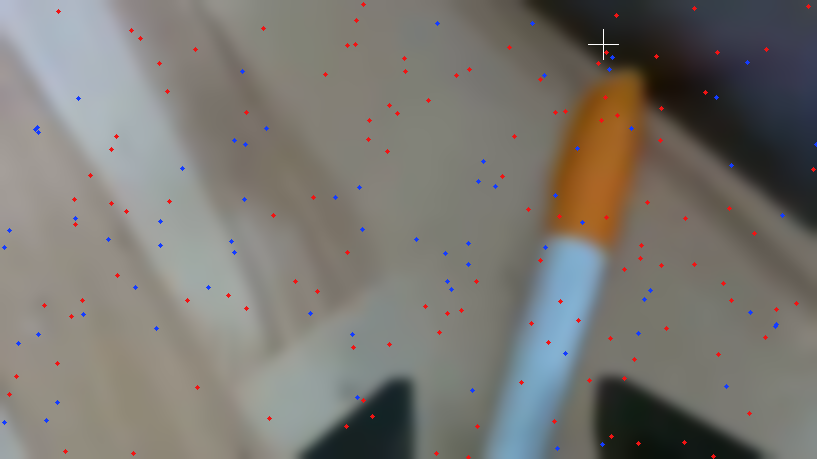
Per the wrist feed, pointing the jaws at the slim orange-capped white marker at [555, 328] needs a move up.
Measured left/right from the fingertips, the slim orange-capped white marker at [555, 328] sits 7 mm right.
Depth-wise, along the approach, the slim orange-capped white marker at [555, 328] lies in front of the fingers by 11 mm.
